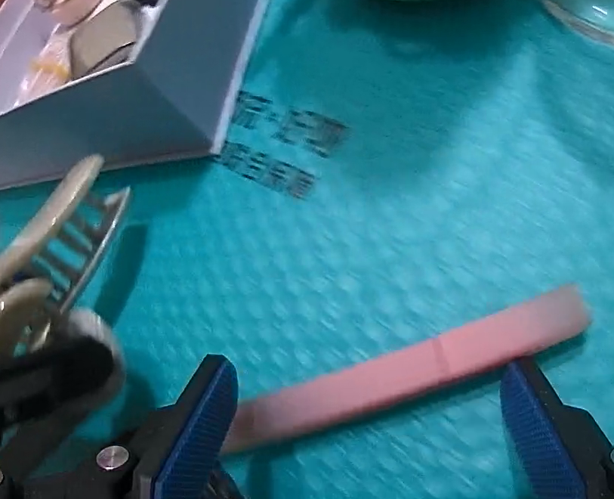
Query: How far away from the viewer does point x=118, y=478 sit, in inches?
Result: That's 2.8 inches.
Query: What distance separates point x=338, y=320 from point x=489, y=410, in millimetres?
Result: Somewhere around 52 millimetres.
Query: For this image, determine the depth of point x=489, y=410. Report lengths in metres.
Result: Around 0.115 metres.
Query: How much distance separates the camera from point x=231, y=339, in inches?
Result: Point x=231, y=339 sits about 6.1 inches away.
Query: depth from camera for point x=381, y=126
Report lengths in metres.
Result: Estimated at 0.160 metres.
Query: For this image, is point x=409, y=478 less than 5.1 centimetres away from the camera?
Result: no
